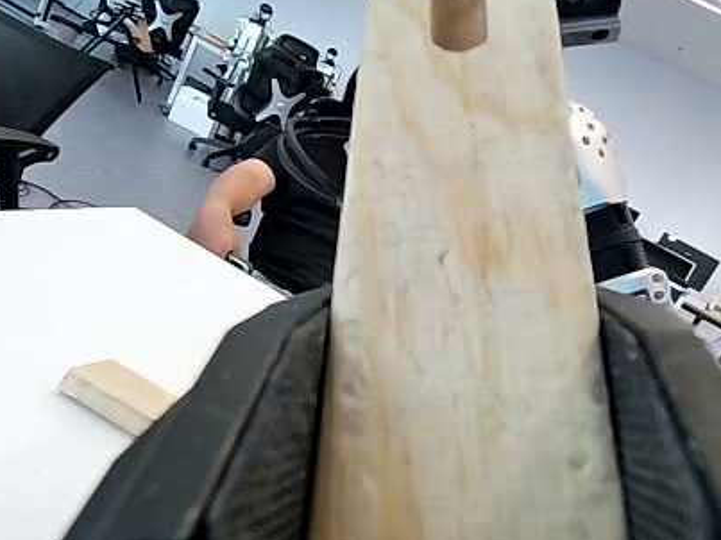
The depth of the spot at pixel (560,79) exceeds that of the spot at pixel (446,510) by 2 centimeters.
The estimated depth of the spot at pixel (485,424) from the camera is 7 centimeters.
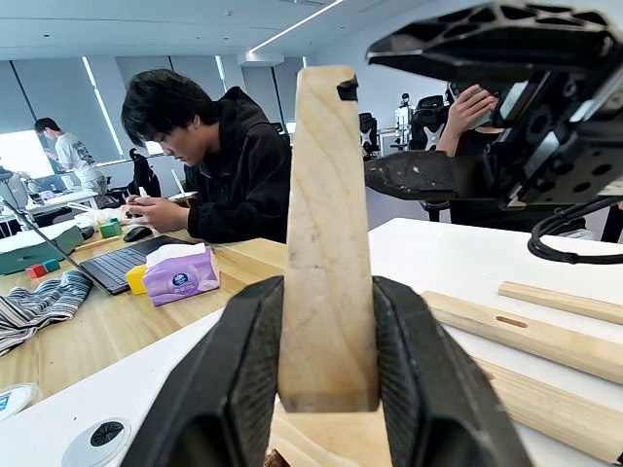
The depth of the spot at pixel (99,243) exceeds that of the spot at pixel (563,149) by 87 centimeters.
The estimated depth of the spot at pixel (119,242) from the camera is 97 centimeters.
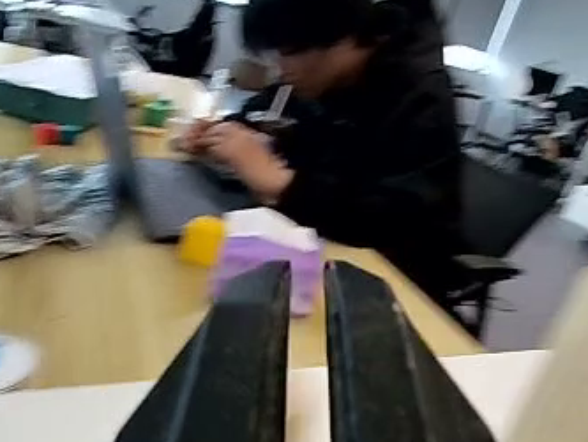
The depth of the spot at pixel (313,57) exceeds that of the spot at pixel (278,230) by 30 centimeters.
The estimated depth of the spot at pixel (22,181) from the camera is 65 centimeters.
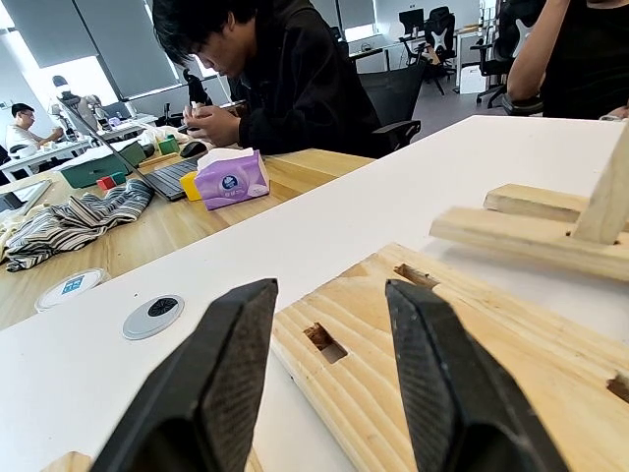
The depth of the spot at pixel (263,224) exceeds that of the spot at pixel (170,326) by 13 centimeters.
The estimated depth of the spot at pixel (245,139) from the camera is 84 centimeters.
